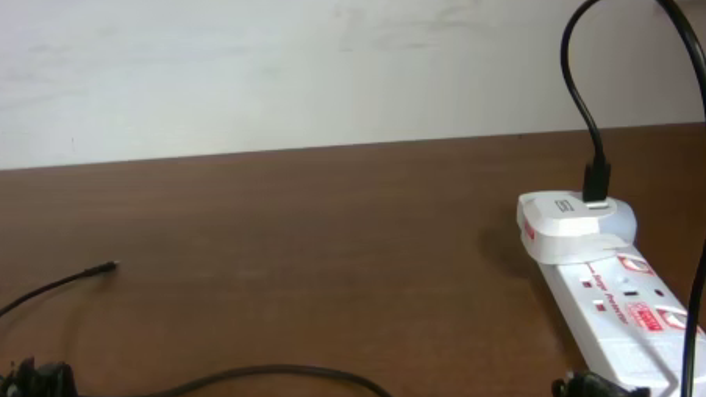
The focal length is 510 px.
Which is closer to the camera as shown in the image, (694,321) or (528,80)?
(694,321)

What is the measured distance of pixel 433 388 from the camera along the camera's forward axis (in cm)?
30.0

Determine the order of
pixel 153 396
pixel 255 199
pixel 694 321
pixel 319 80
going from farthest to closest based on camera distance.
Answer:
pixel 319 80, pixel 255 199, pixel 153 396, pixel 694 321

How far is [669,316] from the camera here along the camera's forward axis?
1.004ft

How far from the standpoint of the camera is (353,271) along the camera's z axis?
1.327 feet

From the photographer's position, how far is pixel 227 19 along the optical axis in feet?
1.807

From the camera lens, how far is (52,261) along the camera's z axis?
0.440 meters

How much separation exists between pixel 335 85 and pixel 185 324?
33.6cm

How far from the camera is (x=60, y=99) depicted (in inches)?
23.14

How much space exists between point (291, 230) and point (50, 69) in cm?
36.3

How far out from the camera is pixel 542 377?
0.304 meters

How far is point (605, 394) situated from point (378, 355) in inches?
9.87

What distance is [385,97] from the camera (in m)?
0.599

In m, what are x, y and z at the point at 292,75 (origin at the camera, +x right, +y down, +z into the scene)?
(-0.070, -0.141, 0.584)

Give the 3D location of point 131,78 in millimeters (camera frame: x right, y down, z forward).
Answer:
(-259, -140, 579)

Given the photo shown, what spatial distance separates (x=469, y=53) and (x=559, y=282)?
31.7cm

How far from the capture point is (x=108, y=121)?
0.603 m

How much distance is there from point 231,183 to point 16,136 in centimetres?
29.9

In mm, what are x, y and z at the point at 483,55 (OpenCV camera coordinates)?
(145, -160, 578)

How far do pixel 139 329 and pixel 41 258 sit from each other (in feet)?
0.528

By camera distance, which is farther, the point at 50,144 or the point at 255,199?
the point at 50,144

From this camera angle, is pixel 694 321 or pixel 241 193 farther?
pixel 241 193

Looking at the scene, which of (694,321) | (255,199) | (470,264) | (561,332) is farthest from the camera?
(255,199)
